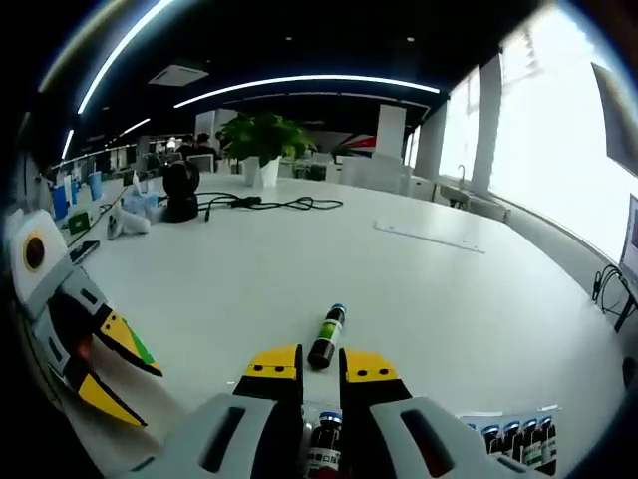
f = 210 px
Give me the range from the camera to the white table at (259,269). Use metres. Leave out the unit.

0.269

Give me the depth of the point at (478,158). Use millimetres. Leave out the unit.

1925

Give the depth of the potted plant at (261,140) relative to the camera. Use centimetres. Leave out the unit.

66.7

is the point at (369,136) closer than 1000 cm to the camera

Yes

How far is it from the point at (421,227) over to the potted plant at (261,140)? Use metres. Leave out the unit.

0.607

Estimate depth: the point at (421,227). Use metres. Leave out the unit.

0.526

